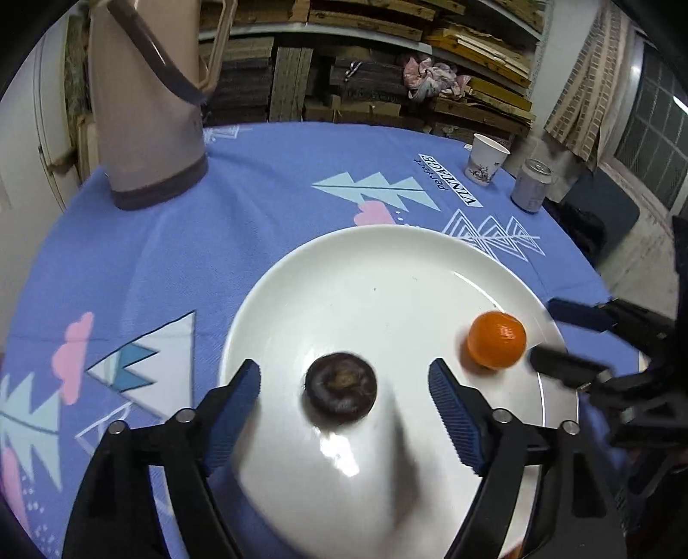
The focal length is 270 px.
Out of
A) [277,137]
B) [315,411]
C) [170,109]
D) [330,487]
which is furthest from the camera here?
[277,137]

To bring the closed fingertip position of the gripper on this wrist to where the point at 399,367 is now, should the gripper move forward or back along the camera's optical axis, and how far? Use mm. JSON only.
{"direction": "forward", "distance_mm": 42}

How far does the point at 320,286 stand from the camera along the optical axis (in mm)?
192

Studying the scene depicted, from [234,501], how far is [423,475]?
0.372 feet

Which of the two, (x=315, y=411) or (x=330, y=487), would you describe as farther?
(x=315, y=411)

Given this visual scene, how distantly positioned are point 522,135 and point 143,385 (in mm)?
1907

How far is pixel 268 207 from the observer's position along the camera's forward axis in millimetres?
271

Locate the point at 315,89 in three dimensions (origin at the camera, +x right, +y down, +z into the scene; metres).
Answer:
(-0.164, -1.144, 1.157)

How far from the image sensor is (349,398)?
132 mm

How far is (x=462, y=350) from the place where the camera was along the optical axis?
0.188 m

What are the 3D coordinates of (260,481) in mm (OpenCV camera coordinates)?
(-40, 89, 96)

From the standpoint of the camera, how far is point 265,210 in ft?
0.880

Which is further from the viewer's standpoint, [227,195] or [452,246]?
[227,195]

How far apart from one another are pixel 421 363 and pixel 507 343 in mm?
63

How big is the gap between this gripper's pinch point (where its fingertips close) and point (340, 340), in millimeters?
47

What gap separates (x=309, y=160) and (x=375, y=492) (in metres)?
0.395

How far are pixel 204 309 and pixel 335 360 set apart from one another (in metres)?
0.115

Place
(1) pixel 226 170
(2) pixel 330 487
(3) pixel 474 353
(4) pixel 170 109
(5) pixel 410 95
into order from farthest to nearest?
(5) pixel 410 95, (1) pixel 226 170, (4) pixel 170 109, (3) pixel 474 353, (2) pixel 330 487

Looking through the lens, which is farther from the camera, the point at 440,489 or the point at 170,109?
the point at 170,109

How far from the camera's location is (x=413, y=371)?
172mm

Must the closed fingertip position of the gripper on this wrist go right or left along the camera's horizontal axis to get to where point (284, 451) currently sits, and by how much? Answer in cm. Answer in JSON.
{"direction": "left", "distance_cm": 3.2}

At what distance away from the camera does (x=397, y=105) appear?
3.511ft

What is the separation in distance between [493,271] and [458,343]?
0.264 ft

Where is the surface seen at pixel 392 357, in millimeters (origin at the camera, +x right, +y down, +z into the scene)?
(33, 45, 176)

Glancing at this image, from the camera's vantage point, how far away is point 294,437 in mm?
129

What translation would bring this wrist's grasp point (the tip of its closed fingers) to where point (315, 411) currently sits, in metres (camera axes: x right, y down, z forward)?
(-0.017, 0.035, 0.014)

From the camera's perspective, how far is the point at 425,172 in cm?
39.5
